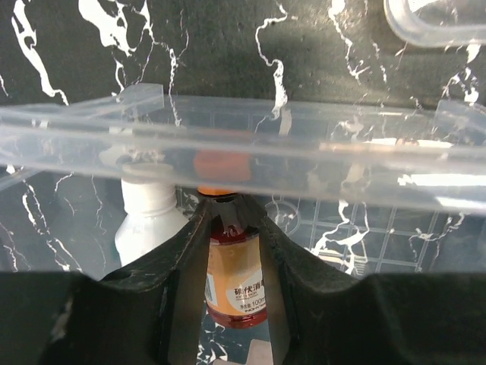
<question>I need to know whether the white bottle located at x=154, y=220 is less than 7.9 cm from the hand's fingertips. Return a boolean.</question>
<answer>true</answer>
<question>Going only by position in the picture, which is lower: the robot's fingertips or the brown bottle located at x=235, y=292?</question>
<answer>the brown bottle located at x=235, y=292</answer>
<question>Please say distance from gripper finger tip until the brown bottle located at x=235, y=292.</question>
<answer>roughly 1.6 in</answer>
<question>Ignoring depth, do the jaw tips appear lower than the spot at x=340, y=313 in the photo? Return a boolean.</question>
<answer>false</answer>
